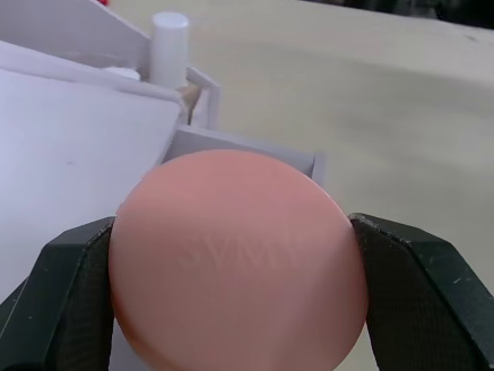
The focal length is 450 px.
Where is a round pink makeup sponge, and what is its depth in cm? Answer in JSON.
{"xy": [241, 298], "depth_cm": 8.0}
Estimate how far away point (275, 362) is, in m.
0.076
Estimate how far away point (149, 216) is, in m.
0.088
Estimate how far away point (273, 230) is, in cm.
8.7
